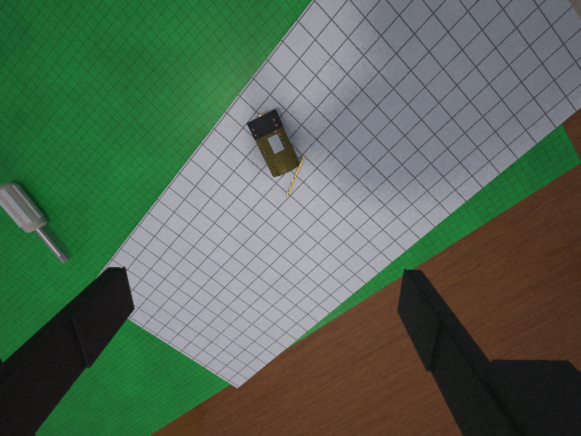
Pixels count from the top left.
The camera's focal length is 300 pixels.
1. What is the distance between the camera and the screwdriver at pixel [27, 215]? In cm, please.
about 35.1 centimetres
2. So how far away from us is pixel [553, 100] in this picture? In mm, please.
about 307 millimetres
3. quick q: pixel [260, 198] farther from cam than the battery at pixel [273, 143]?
yes
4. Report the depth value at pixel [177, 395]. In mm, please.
about 492 millimetres
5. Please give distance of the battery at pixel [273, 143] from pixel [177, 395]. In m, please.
about 0.443 metres
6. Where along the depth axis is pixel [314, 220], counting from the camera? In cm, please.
about 36.5 centimetres
